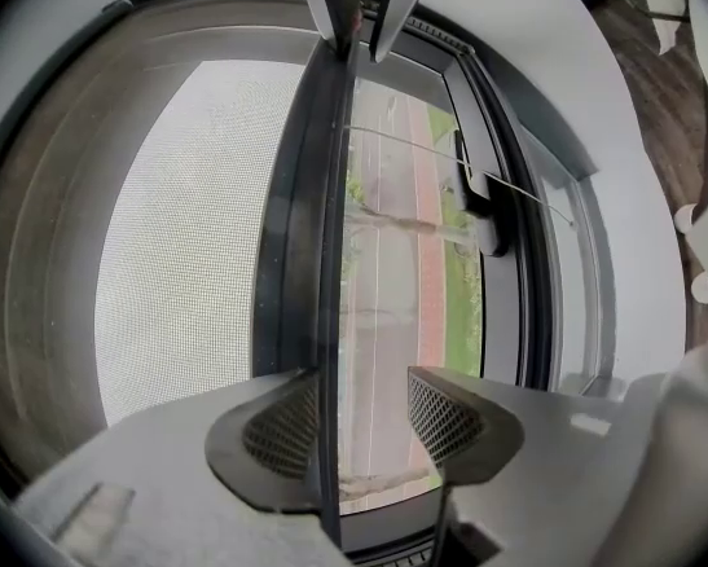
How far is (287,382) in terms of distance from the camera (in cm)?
9.1

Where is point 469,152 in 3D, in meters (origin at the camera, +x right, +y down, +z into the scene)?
(0.189, -0.215, 0.253)

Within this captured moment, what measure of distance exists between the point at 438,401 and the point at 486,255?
8.92 inches

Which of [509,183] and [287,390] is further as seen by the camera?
[509,183]

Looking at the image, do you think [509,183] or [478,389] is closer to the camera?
[478,389]

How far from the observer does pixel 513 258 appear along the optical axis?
7.70 inches

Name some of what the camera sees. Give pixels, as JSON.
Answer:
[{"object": "black window handle", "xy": [489, 212]}, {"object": "bar", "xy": [315, 207]}]

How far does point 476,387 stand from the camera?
68mm

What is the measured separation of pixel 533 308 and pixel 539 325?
21mm

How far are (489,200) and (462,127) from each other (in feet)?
0.58

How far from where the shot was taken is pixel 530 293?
17.8 centimetres

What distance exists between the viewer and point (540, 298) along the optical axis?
174mm

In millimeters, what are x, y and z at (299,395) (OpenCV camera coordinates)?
(-28, 58, 93)

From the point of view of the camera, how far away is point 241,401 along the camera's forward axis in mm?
66

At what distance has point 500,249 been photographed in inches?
7.99

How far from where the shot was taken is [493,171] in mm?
216

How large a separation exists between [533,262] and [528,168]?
0.13 metres

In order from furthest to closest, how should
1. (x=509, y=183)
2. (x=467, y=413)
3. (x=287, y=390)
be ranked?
1. (x=509, y=183)
2. (x=287, y=390)
3. (x=467, y=413)
